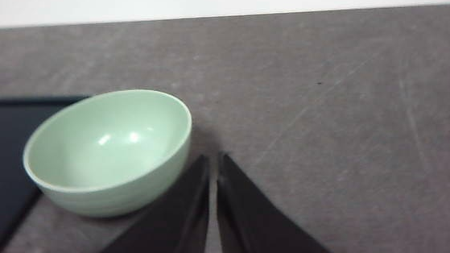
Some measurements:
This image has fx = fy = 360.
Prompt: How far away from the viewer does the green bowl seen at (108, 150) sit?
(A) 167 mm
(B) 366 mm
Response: (B)

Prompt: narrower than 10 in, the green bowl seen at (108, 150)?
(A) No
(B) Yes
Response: (B)

